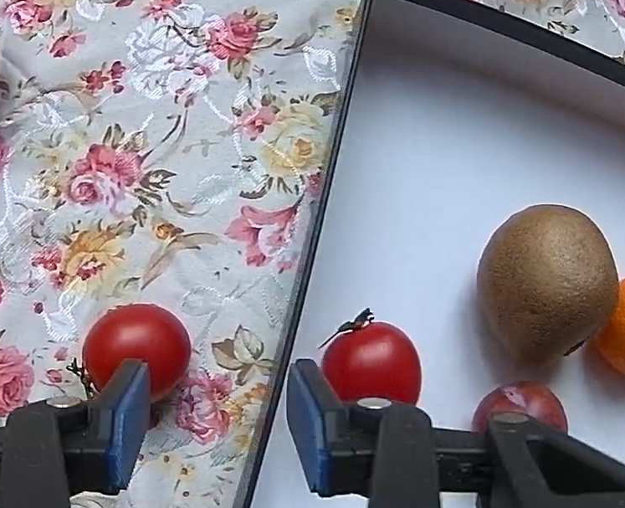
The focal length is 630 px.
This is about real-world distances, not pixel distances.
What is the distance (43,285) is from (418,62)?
17.2cm

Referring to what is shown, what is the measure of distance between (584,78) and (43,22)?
0.744ft

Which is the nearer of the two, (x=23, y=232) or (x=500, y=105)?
(x=23, y=232)

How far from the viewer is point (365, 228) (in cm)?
23.2

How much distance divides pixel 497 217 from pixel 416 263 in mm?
41

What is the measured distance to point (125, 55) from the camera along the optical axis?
23.0 cm

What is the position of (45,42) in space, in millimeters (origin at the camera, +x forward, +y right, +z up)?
(225, -106, 86)

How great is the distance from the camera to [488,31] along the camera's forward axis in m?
0.227

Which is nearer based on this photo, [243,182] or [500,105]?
[243,182]

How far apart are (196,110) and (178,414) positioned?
0.372 feet

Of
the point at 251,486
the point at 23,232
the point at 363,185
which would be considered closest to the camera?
the point at 251,486

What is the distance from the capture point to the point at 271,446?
210 mm

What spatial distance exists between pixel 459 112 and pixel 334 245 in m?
0.079

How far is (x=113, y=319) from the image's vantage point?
18.9cm

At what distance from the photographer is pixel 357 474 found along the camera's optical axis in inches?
4.02

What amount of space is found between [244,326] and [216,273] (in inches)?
0.85

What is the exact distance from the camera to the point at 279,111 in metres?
0.237

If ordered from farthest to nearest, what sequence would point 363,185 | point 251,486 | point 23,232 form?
point 363,185
point 23,232
point 251,486

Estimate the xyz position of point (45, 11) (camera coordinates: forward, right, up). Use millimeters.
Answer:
(229, -109, 102)

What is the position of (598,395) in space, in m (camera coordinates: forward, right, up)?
(0.237, 0.120, -0.059)

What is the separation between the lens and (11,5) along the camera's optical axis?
227 millimetres

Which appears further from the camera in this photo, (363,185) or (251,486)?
(363,185)

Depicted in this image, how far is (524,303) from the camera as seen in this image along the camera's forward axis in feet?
0.661
